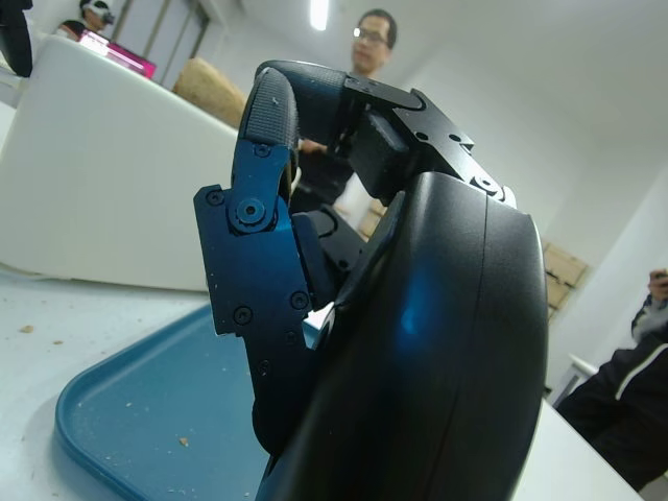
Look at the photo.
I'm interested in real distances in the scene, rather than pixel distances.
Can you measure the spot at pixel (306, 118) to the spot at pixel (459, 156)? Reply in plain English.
Roughly 5.0 centimeters.
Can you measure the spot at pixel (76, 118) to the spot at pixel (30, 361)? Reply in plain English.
Roughly 16.7 centimeters.
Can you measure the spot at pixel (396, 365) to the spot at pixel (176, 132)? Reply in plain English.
Roughly 27.0 centimeters.
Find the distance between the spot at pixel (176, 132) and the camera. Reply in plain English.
I'd say 25.8 centimeters.
